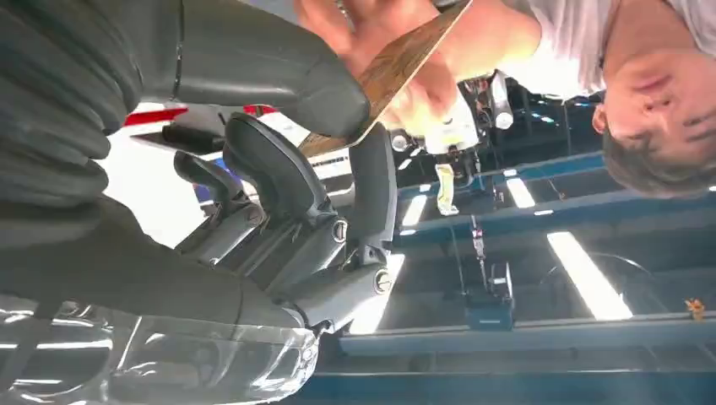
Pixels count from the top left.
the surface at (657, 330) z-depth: 2.14 meters
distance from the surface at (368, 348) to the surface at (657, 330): 1.80 meters
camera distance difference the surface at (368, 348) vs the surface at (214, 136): 1.41 meters
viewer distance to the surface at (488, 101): 1.96 meters
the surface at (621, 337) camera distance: 2.20 meters
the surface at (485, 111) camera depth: 1.96 meters
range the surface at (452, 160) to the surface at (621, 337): 1.51 meters
